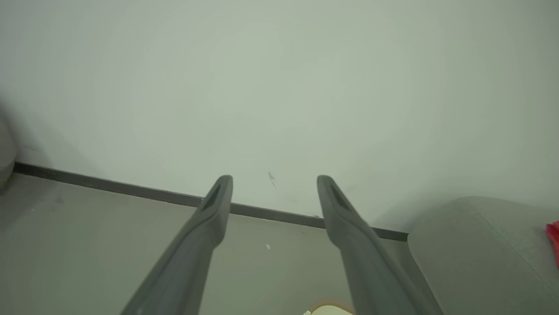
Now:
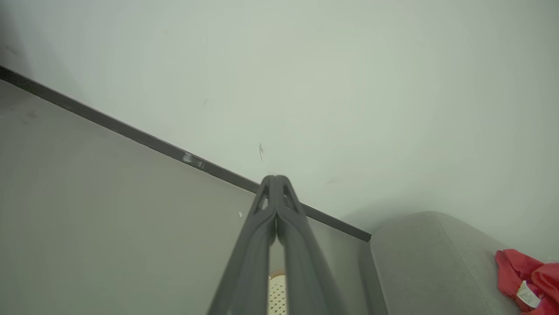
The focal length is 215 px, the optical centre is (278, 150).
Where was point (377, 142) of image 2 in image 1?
[386, 141]
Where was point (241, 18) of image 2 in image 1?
[218, 65]
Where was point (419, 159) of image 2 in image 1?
[434, 146]
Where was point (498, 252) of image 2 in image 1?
[548, 226]
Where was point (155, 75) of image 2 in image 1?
[156, 136]
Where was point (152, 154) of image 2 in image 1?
[172, 208]
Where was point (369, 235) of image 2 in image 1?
[406, 234]
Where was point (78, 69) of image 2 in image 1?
[88, 149]
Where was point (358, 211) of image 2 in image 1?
[388, 213]
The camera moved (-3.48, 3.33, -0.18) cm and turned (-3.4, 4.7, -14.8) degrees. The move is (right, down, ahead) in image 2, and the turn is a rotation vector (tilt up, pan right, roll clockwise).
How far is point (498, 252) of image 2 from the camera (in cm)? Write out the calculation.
Match in image 1: (548, 226)
Lens distortion: too large to triangulate
Depth ≈ 47.4 cm
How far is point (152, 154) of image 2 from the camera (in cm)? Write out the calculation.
Match in image 1: (172, 208)
Lens distortion: small
Without the rotation = (172, 208) rotated by (3.4, -4.7, 14.8) degrees = (140, 165)
Parallax in x = 140 − 152 = -12 px
Pixels from centre = 140 − 278 = -138 px
Depth = (focal length × move right − pixels from centre × move ahead) / parallax = (215 × (-3.48) − (-138) × (-0.18)) / (-12) = (-748.2 − 24.84) / (-12) = -773.04 / (-12) = 64.4 cm
